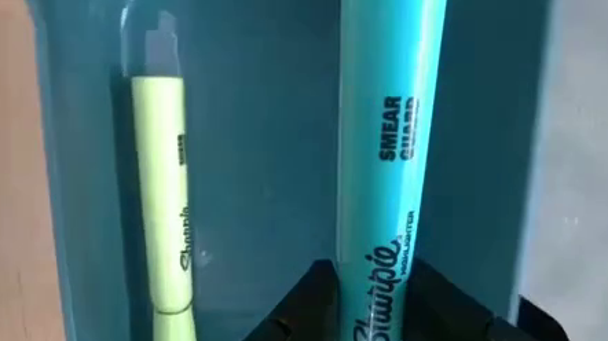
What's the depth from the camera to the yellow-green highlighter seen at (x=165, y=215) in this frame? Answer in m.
0.177 m.
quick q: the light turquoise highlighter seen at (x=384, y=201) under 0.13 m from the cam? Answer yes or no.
Yes.
